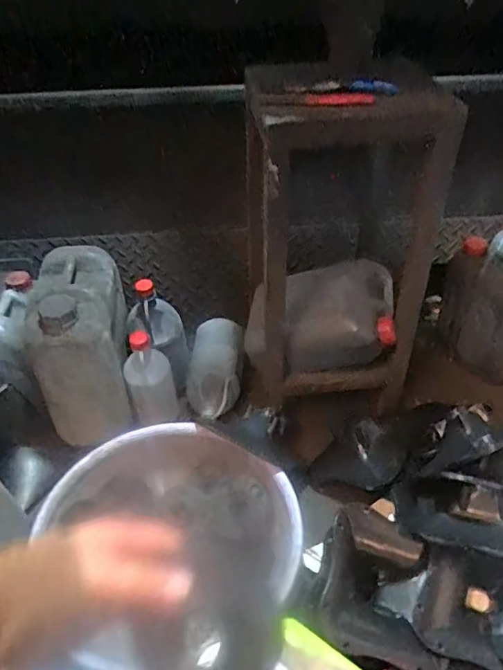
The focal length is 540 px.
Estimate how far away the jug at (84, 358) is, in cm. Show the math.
Edge pixels: (72, 246), (81, 447)
True size: about 36.7 cm
Size in pixels = sqrt((81 - 72)^2 + (447 - 246)^2) = 201 px
Distance from the camera = focal length * true size / size in pixels = 540 * 36.7 / 201 = 98.6 cm
